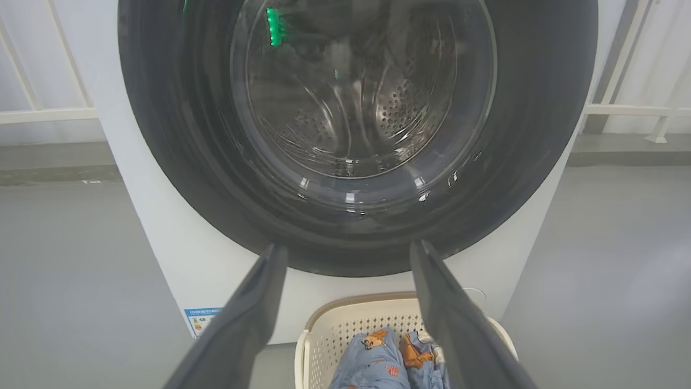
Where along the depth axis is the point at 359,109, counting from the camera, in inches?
around 15.4 inches

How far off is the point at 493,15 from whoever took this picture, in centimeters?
around 29.1 centimeters

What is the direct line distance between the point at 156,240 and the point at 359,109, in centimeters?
around 30.7 centimeters

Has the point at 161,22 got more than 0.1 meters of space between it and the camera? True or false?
true

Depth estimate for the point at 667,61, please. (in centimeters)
around 111.3 centimeters

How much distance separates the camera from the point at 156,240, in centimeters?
around 40.1 centimeters

